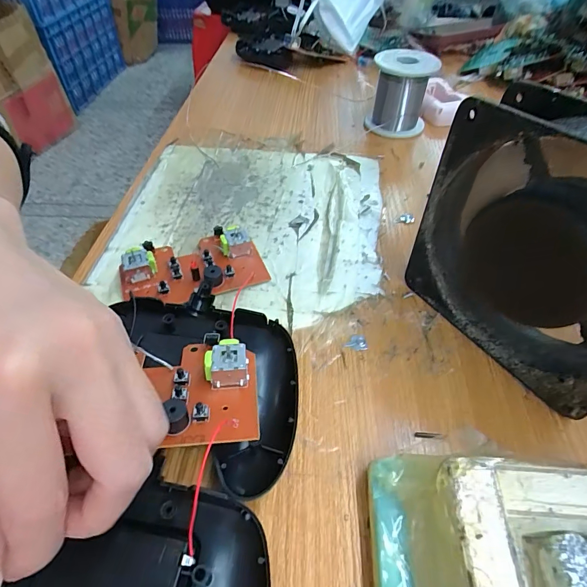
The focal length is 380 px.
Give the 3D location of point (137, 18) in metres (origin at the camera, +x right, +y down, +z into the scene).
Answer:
(-0.934, -1.642, 2.275)

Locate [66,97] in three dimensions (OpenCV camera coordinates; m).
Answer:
(-1.091, -0.942, 1.834)

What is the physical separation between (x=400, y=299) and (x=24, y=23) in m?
2.122

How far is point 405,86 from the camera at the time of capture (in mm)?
370

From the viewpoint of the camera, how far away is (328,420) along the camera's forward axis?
193mm

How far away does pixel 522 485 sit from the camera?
0.136 m

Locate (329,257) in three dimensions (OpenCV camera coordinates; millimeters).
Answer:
(26, -25, 270)

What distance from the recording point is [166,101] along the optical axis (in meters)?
2.130

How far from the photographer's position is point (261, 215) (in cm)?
30.1

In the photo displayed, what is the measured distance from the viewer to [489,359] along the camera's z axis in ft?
0.712

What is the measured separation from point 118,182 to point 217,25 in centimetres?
75.5

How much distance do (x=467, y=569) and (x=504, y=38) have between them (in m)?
0.657

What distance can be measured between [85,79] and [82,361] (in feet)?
8.223

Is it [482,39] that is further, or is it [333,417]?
[482,39]

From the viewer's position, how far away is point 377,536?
150mm

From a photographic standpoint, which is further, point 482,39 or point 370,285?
point 482,39

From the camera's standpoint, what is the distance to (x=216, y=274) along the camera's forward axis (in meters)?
0.243

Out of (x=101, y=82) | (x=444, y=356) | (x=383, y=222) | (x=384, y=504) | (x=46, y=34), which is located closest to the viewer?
(x=384, y=504)

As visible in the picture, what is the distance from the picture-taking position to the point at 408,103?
383 millimetres

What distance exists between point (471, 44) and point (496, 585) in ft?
2.206

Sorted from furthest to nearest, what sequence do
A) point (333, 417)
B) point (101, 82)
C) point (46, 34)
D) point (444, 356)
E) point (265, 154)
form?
point (101, 82)
point (46, 34)
point (265, 154)
point (444, 356)
point (333, 417)

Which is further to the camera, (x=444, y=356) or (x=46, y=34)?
(x=46, y=34)
